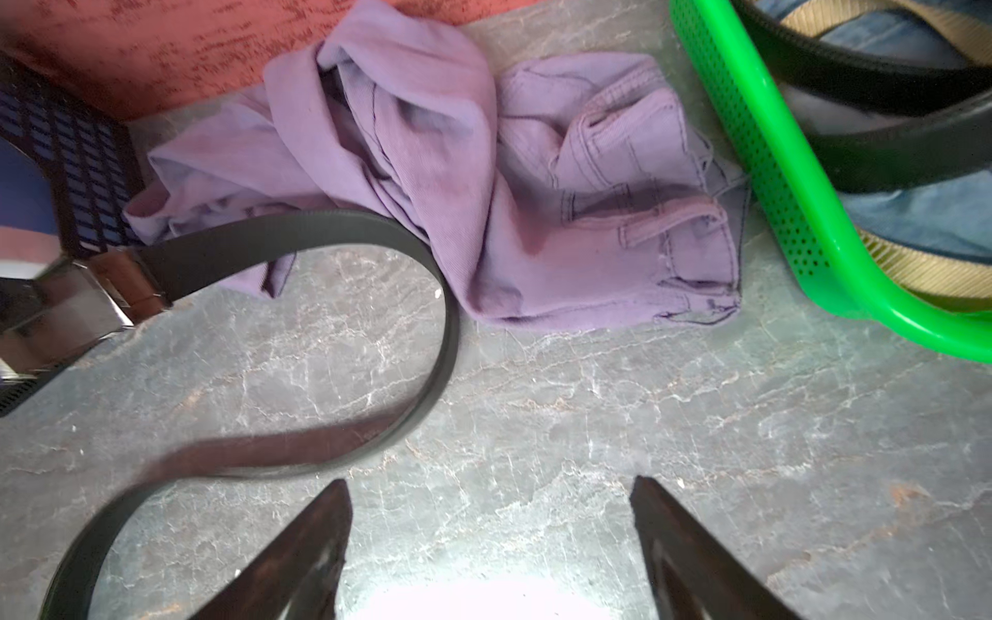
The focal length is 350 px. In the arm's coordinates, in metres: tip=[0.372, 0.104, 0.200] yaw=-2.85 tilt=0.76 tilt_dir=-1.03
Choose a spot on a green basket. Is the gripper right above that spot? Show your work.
Green basket: pixel (838, 274)
Spot straight below the gripper: (547, 443)
Offset right in the picture ≈ 0.156 m
Offset up in the picture ≈ 0.086 m
Picture right, in the arm's axes = (cos(yaw), sin(yaw)) = (cos(-2.85), sin(-2.85)) = (-0.958, -0.287)
Picture up, in the arm's axes = (-sin(yaw), cos(yaw)) = (0.287, -0.958)
Move = offset right × picture right + offset up × picture up = 0.156 × (-0.958, -0.287) + 0.086 × (0.287, -0.958) = (-0.125, -0.127) m
New position = tip + move = (0.372, 0.104) + (-0.125, -0.127) = (0.247, -0.023) m
Length of the move = √((-0.125)² + (-0.127)²) = 0.178 m
Lined up (within 0.02 m)? 0.178 ≥ 0.02, so no
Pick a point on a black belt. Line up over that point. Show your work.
Black belt: pixel (894, 149)
Spot straight below the gripper: (547, 443)
Offset right in the picture ≈ 0.175 m
Offset up in the picture ≈ 0.133 m
Picture right, in the arm's axes = (cos(yaw), sin(yaw)) = (cos(-2.85), sin(-2.85)) = (-0.958, -0.287)
Picture up, in the arm's axes = (-sin(yaw), cos(yaw)) = (0.287, -0.958)
Move = offset right × picture right + offset up × picture up = 0.175 × (-0.958, -0.287) + 0.133 × (0.287, -0.958) = (-0.129, -0.178) m
New position = tip + move = (0.372, 0.104) + (-0.129, -0.178) = (0.243, -0.074) m
Length of the move = √((-0.129)² + (-0.178)²) = 0.220 m
Lined up to begin with (within 0.02 m)? 0.220 ≥ 0.02, so no
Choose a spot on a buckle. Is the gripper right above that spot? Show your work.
Buckle: pixel (91, 300)
Spot straight below the gripper: (547, 443)
Offset right in the picture ≈ -0.236 m
Offset up in the picture ≈ 0.077 m
Picture right, in the arm's axes = (cos(yaw), sin(yaw)) = (cos(-2.85), sin(-2.85)) = (-0.958, -0.287)
Picture up, in the arm's axes = (-sin(yaw), cos(yaw)) = (0.287, -0.958)
Move = offset right × picture right + offset up × picture up = -0.236 × (-0.958, -0.287) + 0.077 × (0.287, -0.958) = (0.248, -0.006) m
New position = tip + move = (0.372, 0.104) + (0.248, -0.006) = (0.620, 0.098) m
Length of the move = √(0.248² + (-0.006)²) = 0.248 m
Lined up (within 0.02 m)? 0.248 ≥ 0.02, so no
